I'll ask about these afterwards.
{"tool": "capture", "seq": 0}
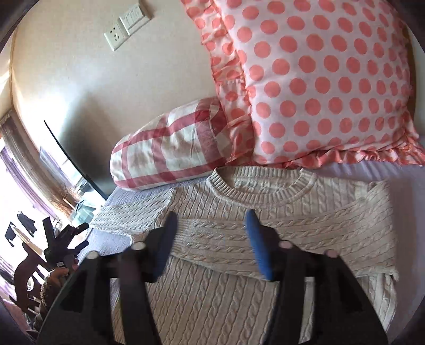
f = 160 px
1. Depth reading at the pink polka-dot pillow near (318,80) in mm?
Maybe 188 mm.
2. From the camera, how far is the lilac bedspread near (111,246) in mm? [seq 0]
It's roughly 299 mm from the lens.
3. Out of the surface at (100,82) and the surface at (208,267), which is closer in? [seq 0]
The surface at (208,267) is nearer the lens.
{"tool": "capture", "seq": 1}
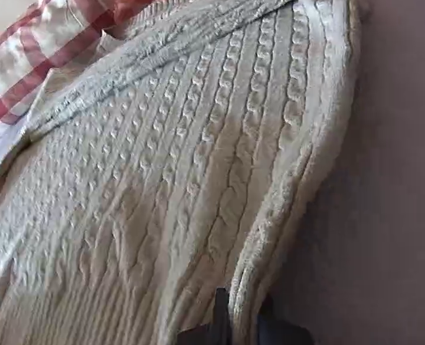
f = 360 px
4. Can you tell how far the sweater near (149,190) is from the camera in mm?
Looks like 220 mm.
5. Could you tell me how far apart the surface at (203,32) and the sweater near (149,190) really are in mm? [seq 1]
157 mm
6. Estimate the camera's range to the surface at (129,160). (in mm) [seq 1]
255 mm from the camera.
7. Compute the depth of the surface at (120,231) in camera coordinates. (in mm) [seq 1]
212 mm or so.
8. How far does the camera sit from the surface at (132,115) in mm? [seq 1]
That's 294 mm.
